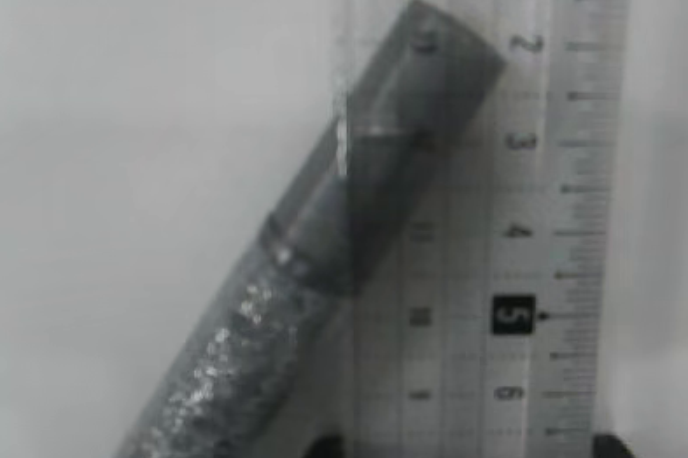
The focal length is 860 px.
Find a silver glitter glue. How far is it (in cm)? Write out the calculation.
Location: (238, 366)
Opposite edges: (177, 357), (270, 418)
Size in pixels = √((270 - 177)² + (418 - 357)²) = 111 px
Physical size ≈ 1.3 cm
Distance = focal length · physical size / size in pixels = 860 · 1.3 / 111 = 10.1 cm
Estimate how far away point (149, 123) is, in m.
0.102
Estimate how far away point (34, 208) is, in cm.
10.5
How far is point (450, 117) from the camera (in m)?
0.093
